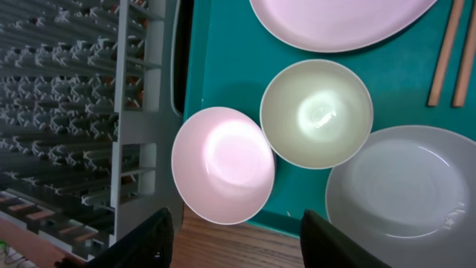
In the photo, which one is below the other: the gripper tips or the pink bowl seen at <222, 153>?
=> the gripper tips
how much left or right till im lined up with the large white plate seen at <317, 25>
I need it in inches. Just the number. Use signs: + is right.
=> 3.2
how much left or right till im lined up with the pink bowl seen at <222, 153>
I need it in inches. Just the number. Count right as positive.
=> -0.7
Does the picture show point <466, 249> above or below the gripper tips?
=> below
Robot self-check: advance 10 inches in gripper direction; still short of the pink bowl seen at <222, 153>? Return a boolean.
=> false
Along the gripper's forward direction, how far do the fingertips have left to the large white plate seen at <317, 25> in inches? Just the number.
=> 7.7
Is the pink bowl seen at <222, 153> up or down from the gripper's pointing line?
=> down
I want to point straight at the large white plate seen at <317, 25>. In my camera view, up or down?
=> up
